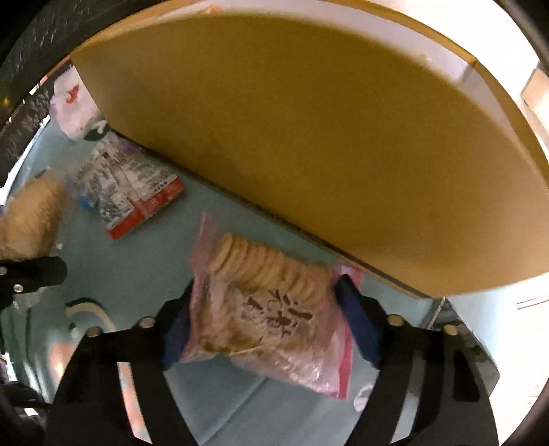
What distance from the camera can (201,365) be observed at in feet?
0.33

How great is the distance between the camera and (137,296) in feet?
0.37

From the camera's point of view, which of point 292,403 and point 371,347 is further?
point 292,403

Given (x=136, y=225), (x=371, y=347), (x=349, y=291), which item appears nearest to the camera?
(x=371, y=347)

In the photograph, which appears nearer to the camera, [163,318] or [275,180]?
[163,318]

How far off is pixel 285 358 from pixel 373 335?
0.135 ft

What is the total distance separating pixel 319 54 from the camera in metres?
0.03

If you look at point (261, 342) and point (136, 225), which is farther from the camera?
point (136, 225)

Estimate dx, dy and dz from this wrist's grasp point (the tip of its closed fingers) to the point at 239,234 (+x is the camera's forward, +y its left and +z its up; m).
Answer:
(0.003, 0.022, 0.030)

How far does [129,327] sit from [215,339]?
76mm

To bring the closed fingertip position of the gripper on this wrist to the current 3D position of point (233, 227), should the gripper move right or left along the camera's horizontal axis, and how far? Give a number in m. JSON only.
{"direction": "left", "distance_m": 0.026}

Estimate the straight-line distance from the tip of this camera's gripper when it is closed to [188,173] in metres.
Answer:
0.10

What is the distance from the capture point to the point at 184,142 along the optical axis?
0.11 metres

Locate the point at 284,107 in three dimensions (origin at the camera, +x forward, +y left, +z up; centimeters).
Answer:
(5.4, -0.4, 3.3)

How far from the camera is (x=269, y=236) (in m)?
0.13

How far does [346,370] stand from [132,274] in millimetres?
146

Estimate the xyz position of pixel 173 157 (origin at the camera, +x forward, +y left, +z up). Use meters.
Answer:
(0.133, 0.071, 0.048)

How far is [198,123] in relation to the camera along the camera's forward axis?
3.26 inches

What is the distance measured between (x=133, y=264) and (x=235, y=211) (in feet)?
0.27

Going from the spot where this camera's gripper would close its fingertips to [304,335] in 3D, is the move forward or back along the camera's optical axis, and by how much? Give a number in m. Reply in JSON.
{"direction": "back", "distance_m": 0.041}

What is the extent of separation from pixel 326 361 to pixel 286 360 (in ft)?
0.07

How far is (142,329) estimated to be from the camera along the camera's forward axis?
0.199ft

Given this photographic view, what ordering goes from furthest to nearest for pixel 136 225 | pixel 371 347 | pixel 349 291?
pixel 136 225
pixel 349 291
pixel 371 347

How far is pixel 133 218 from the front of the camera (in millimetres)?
119

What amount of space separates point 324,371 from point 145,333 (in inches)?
3.24

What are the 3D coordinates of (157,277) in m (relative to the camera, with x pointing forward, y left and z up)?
(0.120, 0.075, -0.034)

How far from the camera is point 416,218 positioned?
6.1 cm
